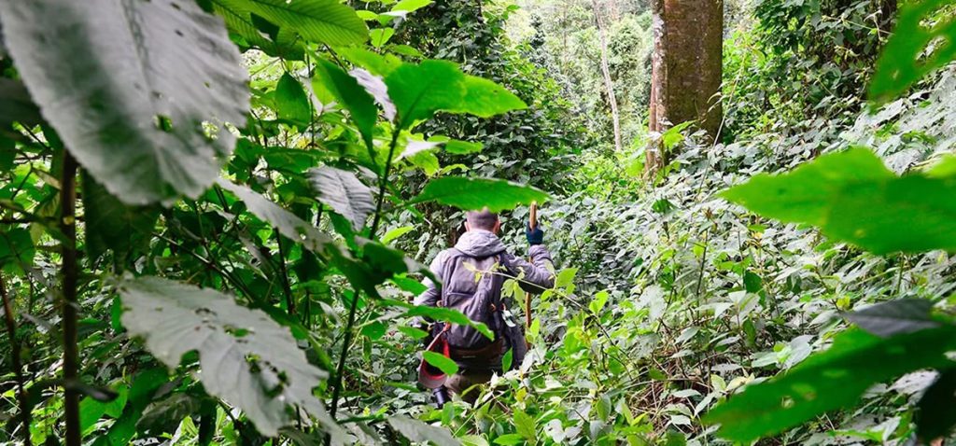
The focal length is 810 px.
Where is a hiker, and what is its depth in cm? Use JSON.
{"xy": [480, 301], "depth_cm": 330.4}
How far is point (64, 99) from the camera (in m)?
0.758
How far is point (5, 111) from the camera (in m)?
0.877
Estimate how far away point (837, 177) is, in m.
0.727
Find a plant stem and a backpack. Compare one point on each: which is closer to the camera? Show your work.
Plant stem: pixel (357, 295), depth: about 106.9 cm
Backpack: pixel (472, 297), depth: about 335.7 cm
Comparison: 106.9 < 335.7
Closer to the camera: plant stem
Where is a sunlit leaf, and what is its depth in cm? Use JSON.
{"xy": [479, 193], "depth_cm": 112.0}
